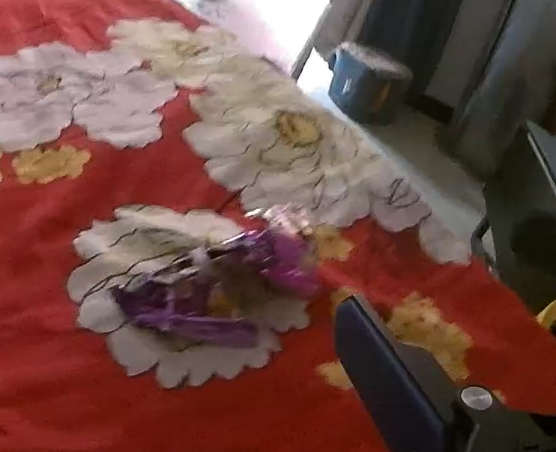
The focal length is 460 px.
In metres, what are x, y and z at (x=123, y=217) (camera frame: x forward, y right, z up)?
(0.226, -0.079, 0.004)

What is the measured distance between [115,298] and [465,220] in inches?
61.43

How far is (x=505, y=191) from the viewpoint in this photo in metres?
1.266

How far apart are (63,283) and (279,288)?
99 millimetres

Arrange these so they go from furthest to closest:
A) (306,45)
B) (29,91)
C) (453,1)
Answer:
(453,1), (306,45), (29,91)

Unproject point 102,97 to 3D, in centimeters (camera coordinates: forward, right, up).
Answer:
(29.3, -12.0, 8.9)

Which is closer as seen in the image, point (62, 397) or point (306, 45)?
point (62, 397)

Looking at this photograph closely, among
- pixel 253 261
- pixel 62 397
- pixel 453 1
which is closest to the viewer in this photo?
pixel 62 397

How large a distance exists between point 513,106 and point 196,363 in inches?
75.17

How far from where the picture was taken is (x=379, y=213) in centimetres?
30.6

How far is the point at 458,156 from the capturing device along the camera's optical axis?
1.889 m

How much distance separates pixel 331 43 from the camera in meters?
1.992

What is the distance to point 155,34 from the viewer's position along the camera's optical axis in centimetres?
40.7

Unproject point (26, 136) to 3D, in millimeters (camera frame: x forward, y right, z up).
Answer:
(238, -147, 52)

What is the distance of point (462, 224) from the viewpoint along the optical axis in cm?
153.3

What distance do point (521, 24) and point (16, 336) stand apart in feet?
6.377

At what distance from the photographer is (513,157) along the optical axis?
1.280 m

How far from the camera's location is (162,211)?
0.790 feet

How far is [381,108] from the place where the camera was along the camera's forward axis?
181.9 centimetres

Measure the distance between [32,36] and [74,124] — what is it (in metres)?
0.152

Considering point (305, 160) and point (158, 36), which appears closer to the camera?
point (305, 160)

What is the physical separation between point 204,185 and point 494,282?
0.686 feet
